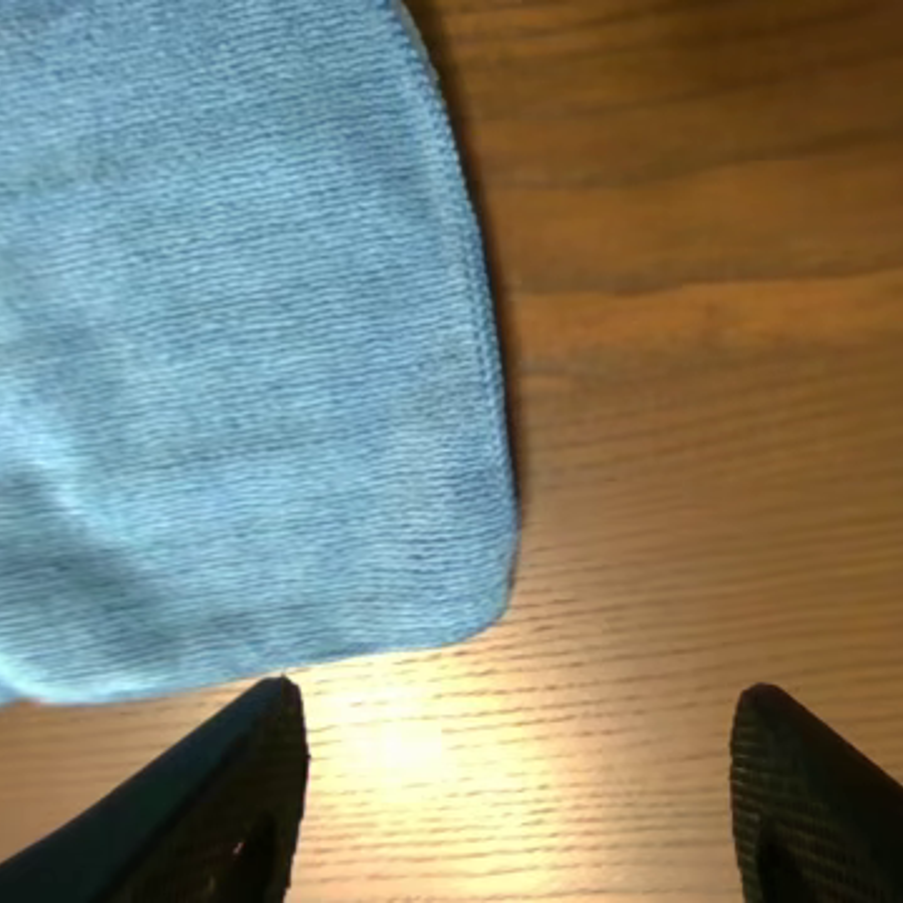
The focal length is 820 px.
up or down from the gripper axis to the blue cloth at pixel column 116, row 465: down
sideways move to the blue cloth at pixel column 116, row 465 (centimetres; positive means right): -10.5
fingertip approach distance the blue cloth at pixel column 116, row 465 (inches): 4.7
